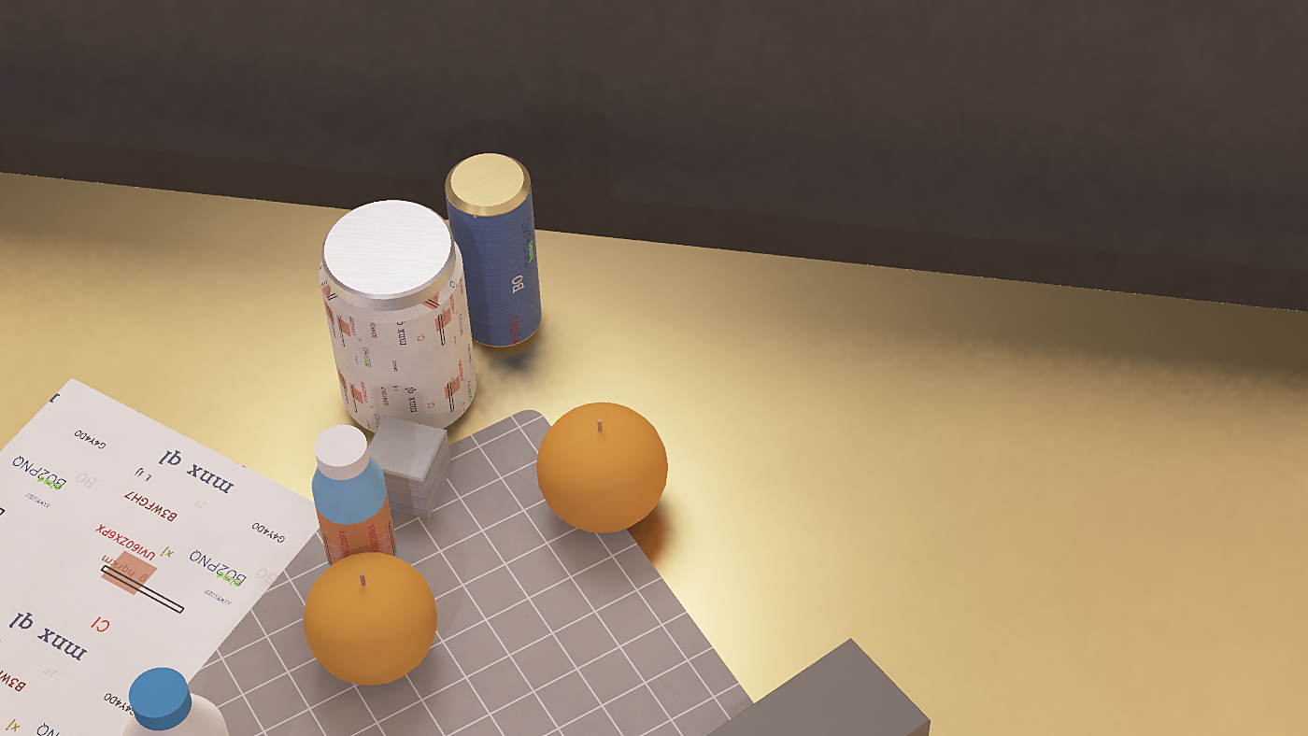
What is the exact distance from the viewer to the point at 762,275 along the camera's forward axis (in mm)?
1579

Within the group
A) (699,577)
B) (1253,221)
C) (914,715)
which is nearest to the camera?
(914,715)

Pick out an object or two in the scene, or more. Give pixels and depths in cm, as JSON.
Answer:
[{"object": "bottle", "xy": [350, 496], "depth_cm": 135.5}, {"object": "jar", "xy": [398, 315], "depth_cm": 140.3}]

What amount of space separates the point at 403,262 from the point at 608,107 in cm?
29.6

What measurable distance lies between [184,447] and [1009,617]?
527 millimetres

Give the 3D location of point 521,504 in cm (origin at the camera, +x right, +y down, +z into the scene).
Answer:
(-8.2, 8.5, 146.3)

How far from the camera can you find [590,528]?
1.418 m

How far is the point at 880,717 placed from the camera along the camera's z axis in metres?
1.317

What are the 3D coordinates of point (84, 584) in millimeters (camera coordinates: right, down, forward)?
(-345, 131, 1431)

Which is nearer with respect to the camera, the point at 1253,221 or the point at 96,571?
the point at 96,571

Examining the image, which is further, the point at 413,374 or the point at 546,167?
the point at 546,167

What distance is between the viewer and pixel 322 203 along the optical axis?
1777mm

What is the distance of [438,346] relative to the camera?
1436 mm

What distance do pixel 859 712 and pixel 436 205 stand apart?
23.88 inches

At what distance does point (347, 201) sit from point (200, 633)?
1.522ft

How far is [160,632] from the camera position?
1408 mm

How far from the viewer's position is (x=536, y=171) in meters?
1.713

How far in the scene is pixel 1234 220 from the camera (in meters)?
1.639
